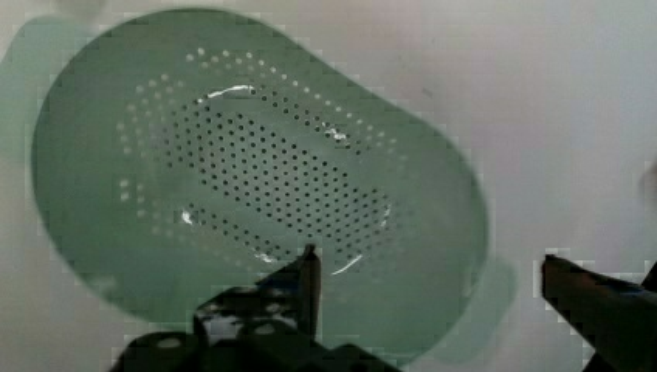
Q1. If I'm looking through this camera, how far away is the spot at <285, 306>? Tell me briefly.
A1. Roughly 12cm.

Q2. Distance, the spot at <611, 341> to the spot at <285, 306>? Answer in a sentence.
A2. It comes to 9cm.

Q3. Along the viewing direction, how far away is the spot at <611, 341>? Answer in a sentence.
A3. It's 13cm away.

